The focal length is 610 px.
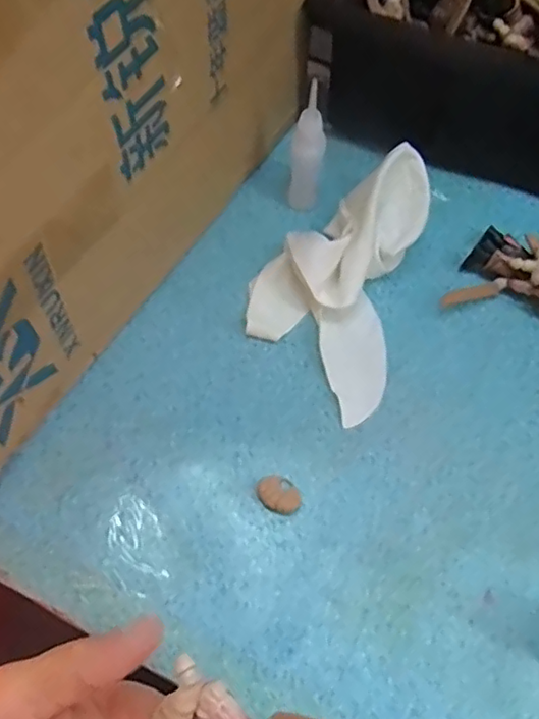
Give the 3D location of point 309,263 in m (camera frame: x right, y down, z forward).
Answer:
(0.025, -0.059, 0.382)

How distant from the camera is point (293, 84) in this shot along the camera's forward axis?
0.422 metres

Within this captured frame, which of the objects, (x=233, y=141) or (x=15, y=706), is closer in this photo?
(x=15, y=706)

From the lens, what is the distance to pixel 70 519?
32.1cm

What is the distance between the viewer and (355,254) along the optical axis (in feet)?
1.245

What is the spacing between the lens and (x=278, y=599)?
30.4cm

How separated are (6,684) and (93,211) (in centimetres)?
20.4

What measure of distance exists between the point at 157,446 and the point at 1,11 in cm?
21.3

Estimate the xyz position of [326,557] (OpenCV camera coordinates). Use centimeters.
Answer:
(3.0, 10.4, 31.4)

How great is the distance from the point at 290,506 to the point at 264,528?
0.71 inches

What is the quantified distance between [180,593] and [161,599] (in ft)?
0.033

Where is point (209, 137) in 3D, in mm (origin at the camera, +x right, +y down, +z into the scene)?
(-35, -128, 362)

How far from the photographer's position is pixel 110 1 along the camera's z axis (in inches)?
9.49

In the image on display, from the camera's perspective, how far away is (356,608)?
0.302 metres

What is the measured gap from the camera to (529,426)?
355 mm

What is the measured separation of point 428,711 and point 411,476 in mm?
117

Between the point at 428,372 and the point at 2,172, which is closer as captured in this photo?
the point at 2,172

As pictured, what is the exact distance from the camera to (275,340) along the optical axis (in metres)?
0.380

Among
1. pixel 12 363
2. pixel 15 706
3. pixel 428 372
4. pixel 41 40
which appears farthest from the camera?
pixel 428 372

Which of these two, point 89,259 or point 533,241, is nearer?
point 89,259

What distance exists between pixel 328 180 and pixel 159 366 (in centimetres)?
18.5

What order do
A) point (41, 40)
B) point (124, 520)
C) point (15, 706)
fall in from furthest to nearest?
point (124, 520) > point (41, 40) > point (15, 706)

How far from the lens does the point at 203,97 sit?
13.26 inches
